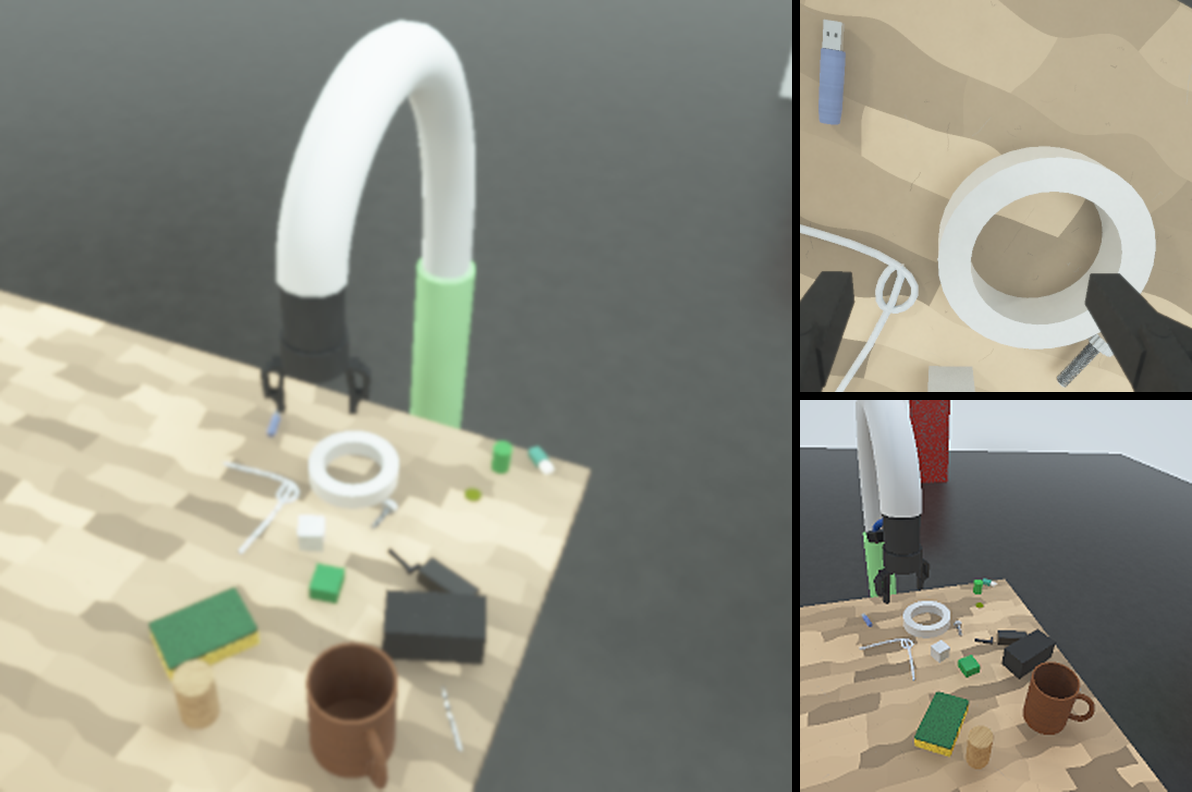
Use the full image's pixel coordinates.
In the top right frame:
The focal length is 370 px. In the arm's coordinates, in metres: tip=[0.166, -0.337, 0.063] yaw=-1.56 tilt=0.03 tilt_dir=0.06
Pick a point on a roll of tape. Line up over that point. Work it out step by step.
Roll of tape: pixel (1065, 305)
Where the gripper would land: (960, 215)
Offset right in the picture ≈ 0.060 m
Offset up in the picture ≈ -0.060 m
Picture right, in the arm's axes = (cos(yaw), sin(yaw)) = (cos(-1.56), sin(-1.56)) = (0.011, -1.000)
Picture up, in the arm's axes = (-sin(yaw), cos(yaw)) = (1.000, 0.011)
Move = offset right × picture right + offset up × picture up = 0.060 × (0.011, -1.000) + (-0.060) × (1.000, 0.011) = (-0.059, -0.061) m
Target = tip + move = (0.166, -0.337) + (-0.059, -0.061) = (0.107, -0.398) m
Distance to move = √((-0.059)² + (-0.061)²) = 0.085 m
Lined up already (within 0.02 m)? 0.085 ≥ 0.02, so no
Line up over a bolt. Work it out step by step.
Bolt: pixel (1083, 358)
Where the gripper would land: (960, 215)
Offset right in the picture ≈ 0.077 m
Offset up in the picture ≈ -0.098 m
Picture right, in the arm's axes = (cos(yaw), sin(yaw)) = (cos(-1.56), sin(-1.56)) = (0.011, -1.000)
Picture up, in the arm's axes = (-sin(yaw), cos(yaw)) = (1.000, 0.011)
Move = offset right × picture right + offset up × picture up = 0.077 × (0.011, -1.000) + (-0.098) × (1.000, 0.011) = (-0.097, -0.078) m
Target = tip + move = (0.166, -0.337) + (-0.097, -0.078) = (0.069, -0.415) m
Distance to move = √((-0.097)² + (-0.078)²) = 0.124 m
Lined up already (within 0.02 m)? 0.124 ≥ 0.02, so no
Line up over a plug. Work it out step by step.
Plug: pixel (831, 73)
Where the gripper would land: (960, 215)
Offset right in the picture ≈ -0.060 m
Offset up in the picture ≈ 0.064 m
Picture right, in the arm's axes = (cos(yaw), sin(yaw)) = (cos(-1.56), sin(-1.56)) = (0.011, -1.000)
Picture up, in the arm's axes = (-sin(yaw), cos(yaw)) = (1.000, 0.011)
Move = offset right × picture right + offset up × picture up = -0.060 × (0.011, -1.000) + 0.064 × (1.000, 0.011) = (0.063, 0.061) m
Target = tip + move = (0.166, -0.337) + (0.063, 0.061) = (0.229, -0.276) m
Distance to move = √(0.063² + 0.061²) = 0.088 m
Lined up already (within 0.02 m)? 0.088 ≥ 0.02, so no
